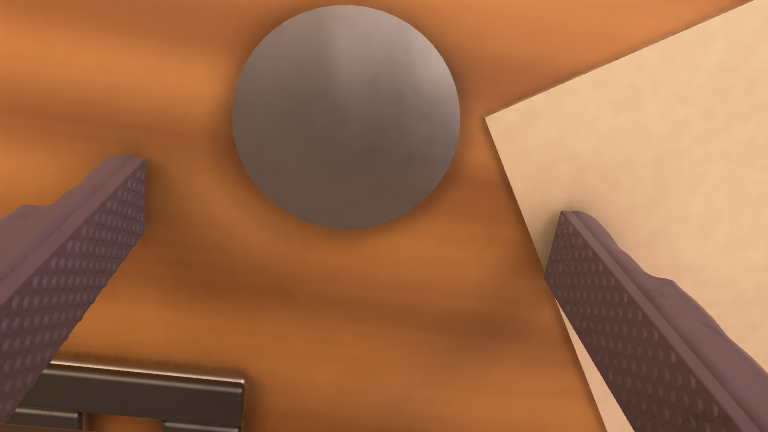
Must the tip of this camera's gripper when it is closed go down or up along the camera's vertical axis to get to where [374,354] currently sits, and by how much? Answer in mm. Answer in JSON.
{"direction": "down", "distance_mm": 45}

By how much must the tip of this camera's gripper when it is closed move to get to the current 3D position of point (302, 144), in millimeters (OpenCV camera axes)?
(-14, -22, -14)

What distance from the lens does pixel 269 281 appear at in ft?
0.714

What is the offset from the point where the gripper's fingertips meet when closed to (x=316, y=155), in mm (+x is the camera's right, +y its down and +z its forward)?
(-10, -19, -13)

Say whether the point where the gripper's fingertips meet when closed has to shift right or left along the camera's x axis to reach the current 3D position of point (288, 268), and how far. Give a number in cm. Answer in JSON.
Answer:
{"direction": "left", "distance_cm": 2.1}

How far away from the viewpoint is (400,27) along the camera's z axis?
18.3 cm

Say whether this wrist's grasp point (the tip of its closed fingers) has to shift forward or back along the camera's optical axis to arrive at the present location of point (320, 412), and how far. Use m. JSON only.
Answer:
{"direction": "forward", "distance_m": 0.029}

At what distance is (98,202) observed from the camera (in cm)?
16.2

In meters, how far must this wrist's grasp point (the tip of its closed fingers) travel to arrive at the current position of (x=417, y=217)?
0.020

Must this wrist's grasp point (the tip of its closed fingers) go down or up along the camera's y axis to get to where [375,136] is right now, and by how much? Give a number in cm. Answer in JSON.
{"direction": "up", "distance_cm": 2.4}

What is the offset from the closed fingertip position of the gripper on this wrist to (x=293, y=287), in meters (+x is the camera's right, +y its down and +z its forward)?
(-0.020, 0.021, 0.011)

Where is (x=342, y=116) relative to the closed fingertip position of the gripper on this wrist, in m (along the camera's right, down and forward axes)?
(-0.003, -0.029, -0.017)

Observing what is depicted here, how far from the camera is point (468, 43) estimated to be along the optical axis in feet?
0.634

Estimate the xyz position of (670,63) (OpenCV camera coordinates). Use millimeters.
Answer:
(82, -44, 196)

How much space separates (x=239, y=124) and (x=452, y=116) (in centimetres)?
6.0

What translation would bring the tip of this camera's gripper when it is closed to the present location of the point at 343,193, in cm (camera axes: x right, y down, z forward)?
(-0.3, -0.8, -0.9)

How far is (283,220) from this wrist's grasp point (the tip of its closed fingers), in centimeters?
2.2

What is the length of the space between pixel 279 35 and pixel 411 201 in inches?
2.36

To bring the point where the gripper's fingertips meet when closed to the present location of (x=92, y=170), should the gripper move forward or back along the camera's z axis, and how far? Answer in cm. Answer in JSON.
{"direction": "back", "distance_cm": 2.6}

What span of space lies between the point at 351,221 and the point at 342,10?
0.198ft
